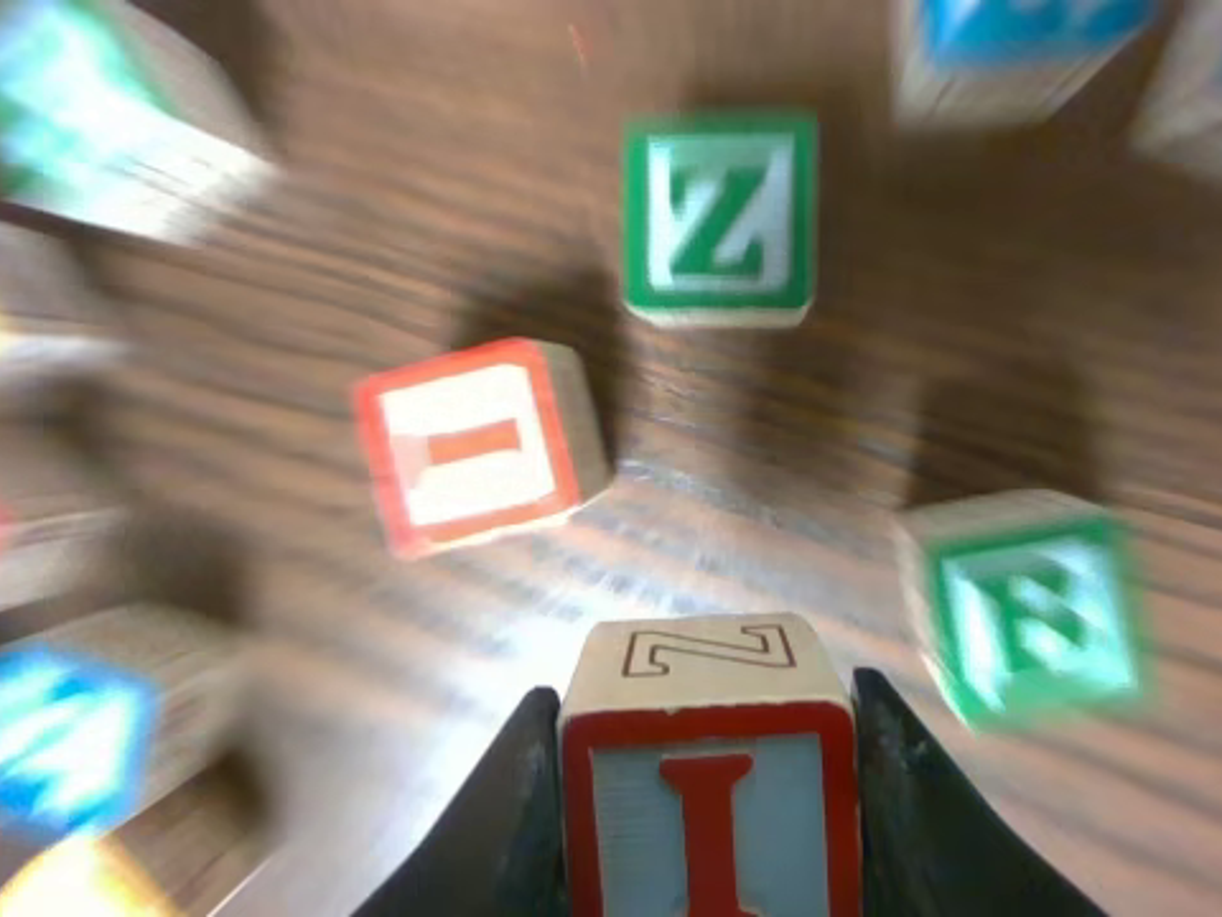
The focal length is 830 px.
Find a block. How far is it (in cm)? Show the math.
Location: (709, 785)
Opposite edges: (561, 765), (854, 765)
Size in pixels = 854 - 561 = 293 px
Physical size ≈ 2.8 cm
Distance = focal length · physical size / size in pixels = 830 · 2.8 / 293 = 7.9 cm
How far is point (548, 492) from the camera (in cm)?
13.9
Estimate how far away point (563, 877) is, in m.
0.080
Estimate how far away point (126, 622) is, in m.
0.171
